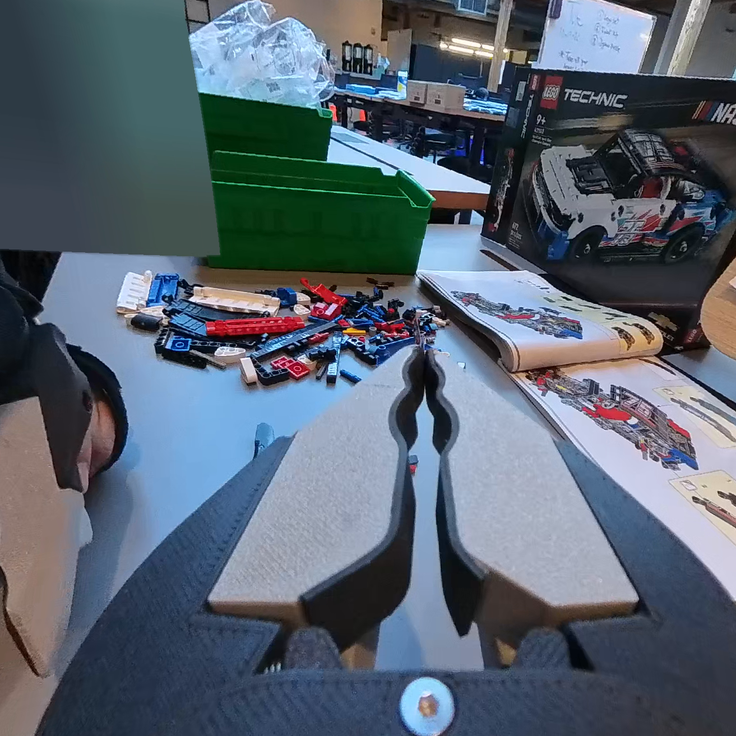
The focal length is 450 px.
Is the surface at (x=121, y=508) less than 360 mm out from the lens?
(a) Yes
(b) No
a
Which one is less deep in the scene, the surface at (x=180, y=422) or the surface at (x=227, y=288)?
(a) the surface at (x=227, y=288)
(b) the surface at (x=180, y=422)
b
Depth to the surface at (x=407, y=162), please.
(a) 1171 mm
(b) 2003 mm
a
What depth does the camera see the surface at (x=137, y=610) at?
(a) 66 mm
(b) 374 mm
(c) 210 mm
(d) 118 mm
a
Judging from the image, how far is the surface at (x=78, y=639) from the surface at (x=180, y=422)?
(a) 266 mm
(b) 153 mm
b
is the surface at (x=78, y=639) behind the surface at (x=265, y=180) depth-wise
(a) Yes
(b) No
b
